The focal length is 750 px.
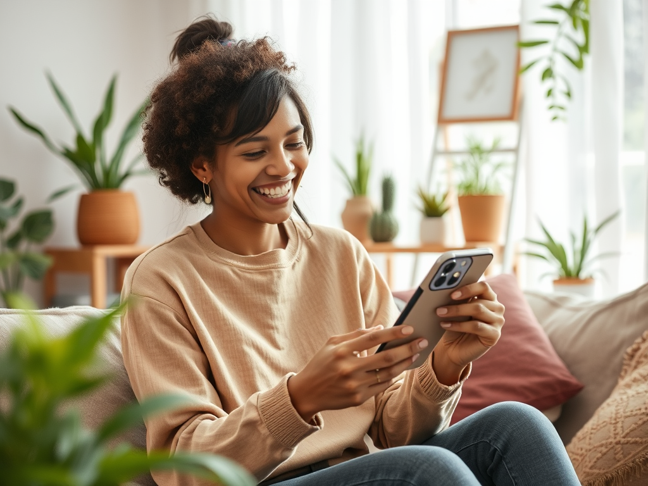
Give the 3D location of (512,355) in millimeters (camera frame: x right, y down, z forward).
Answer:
(468, 280, 1856)

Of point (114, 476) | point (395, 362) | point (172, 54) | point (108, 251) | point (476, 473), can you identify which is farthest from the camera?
point (108, 251)

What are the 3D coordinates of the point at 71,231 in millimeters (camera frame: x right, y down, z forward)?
(-1307, -57, 3877)

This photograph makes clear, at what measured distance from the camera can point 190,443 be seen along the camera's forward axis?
1.10m

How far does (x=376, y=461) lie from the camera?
1.06 meters

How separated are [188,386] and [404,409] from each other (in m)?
0.40

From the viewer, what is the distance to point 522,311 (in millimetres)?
1952

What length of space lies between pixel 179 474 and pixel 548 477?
22.0 inches

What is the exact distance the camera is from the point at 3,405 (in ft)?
4.01

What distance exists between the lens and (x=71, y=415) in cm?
39

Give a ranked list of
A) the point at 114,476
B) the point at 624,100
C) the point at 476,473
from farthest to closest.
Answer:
the point at 624,100, the point at 476,473, the point at 114,476

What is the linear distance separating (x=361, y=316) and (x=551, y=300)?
2.81 ft

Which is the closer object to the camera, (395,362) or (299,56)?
(395,362)

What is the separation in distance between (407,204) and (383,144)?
0.31 m

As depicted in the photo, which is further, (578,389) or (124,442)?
(578,389)

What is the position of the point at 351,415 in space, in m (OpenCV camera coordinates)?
(0.05, 0.32, 1.38)

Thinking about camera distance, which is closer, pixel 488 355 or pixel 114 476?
pixel 114 476

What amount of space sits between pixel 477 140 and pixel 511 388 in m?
1.69

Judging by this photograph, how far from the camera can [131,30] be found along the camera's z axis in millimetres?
4086

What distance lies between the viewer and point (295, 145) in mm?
1406

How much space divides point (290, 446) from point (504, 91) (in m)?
2.39

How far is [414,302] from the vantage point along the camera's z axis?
1.08m

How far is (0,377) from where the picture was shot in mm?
377
